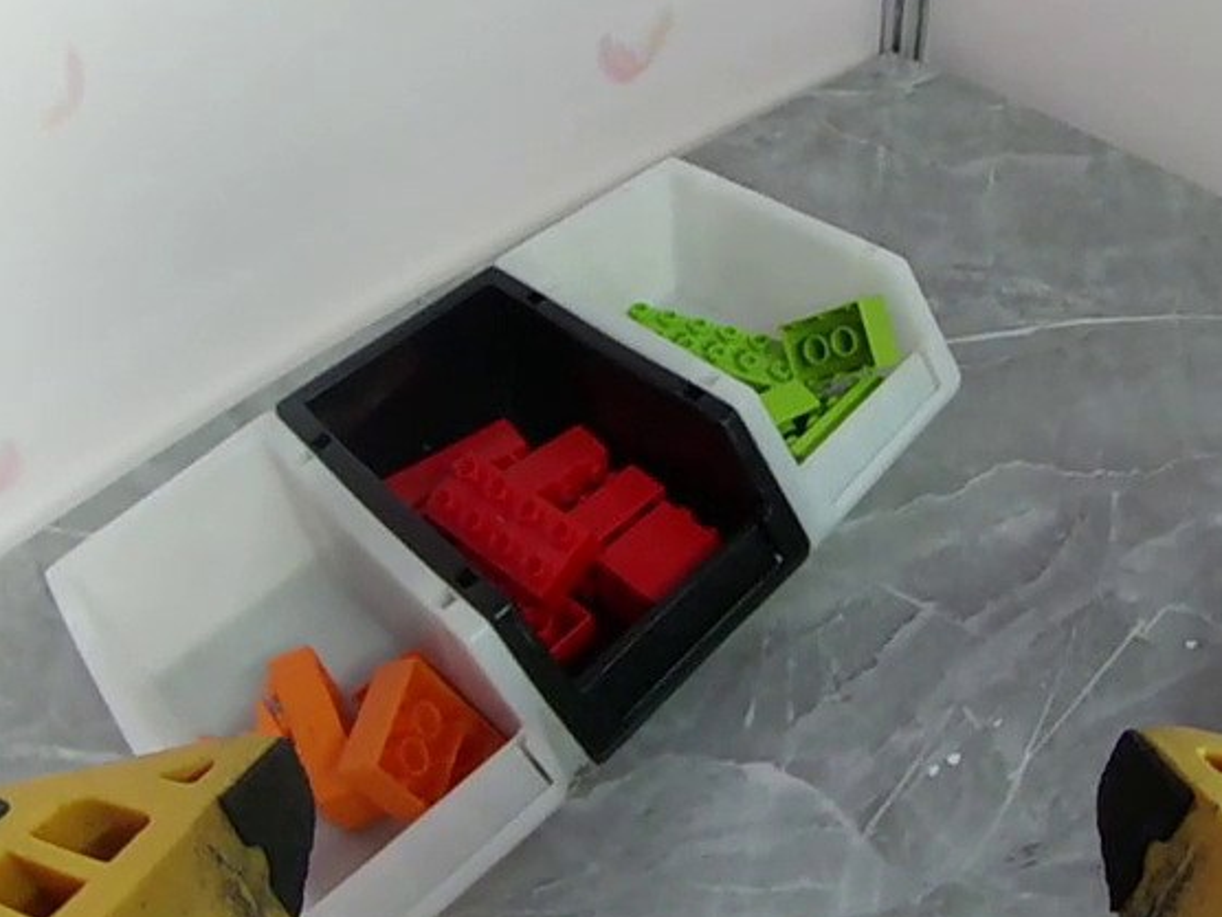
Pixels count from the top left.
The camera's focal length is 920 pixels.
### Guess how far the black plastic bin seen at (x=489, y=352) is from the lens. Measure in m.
0.409 m.

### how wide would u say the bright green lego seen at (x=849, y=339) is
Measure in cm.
3.0 cm.

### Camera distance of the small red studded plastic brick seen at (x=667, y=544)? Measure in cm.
34.6 cm.

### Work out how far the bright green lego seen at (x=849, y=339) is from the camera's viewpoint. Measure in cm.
41.2 cm.

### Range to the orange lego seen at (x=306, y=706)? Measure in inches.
11.3 in.

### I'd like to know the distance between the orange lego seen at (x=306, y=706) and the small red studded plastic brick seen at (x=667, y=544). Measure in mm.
151 mm.

